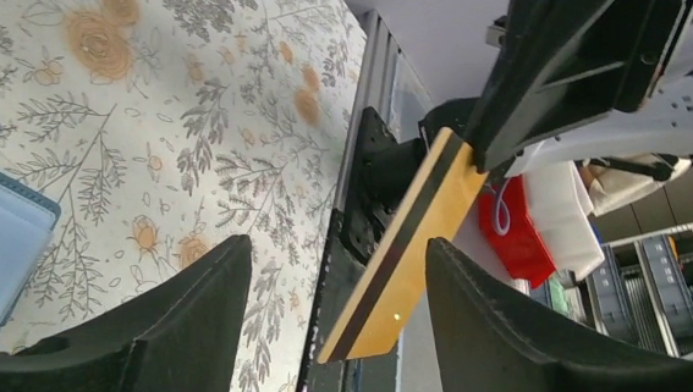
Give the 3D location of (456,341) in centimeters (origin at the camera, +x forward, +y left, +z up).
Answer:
(10.7, -2.2, -2.9)

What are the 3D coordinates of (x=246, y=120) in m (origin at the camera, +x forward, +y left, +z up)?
(0.411, 0.079, 0.060)

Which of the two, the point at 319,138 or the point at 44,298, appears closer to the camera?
the point at 44,298

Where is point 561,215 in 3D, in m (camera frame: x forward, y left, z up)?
(0.803, -0.328, -0.029)

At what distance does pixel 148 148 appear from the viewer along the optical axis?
0.319 m

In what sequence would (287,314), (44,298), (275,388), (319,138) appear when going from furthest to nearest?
(319,138) > (287,314) > (275,388) > (44,298)

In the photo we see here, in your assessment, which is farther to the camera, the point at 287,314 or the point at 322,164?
the point at 322,164

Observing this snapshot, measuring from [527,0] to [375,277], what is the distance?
0.368 ft

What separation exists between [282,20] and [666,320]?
3969mm

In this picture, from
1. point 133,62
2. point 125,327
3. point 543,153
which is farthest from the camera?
point 543,153

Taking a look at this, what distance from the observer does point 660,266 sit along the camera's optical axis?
12.407 ft

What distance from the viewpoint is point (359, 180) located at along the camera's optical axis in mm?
523

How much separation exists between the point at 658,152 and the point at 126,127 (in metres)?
0.440

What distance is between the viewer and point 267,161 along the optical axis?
0.418 meters

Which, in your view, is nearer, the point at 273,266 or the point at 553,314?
the point at 553,314

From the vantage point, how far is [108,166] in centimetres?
29.0

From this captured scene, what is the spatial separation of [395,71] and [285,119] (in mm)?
320

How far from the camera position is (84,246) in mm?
266

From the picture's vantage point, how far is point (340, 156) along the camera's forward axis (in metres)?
0.523

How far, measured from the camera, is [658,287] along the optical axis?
3.729 meters

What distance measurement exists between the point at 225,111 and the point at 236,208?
0.076m

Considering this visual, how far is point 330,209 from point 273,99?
0.110 m

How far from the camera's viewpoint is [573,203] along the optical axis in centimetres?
78.5
